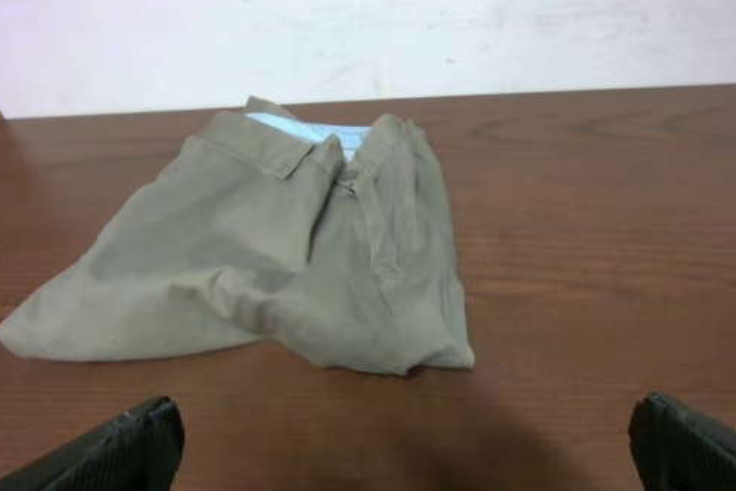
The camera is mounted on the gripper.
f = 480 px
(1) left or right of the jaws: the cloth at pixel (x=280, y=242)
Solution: Left.
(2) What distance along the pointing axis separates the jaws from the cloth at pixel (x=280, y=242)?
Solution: ~22.7 centimeters.
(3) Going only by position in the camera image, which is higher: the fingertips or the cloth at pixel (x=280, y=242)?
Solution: The cloth at pixel (x=280, y=242).
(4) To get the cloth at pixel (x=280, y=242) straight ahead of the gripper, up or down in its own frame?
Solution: Down.
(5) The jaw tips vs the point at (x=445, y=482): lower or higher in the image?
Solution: Higher.
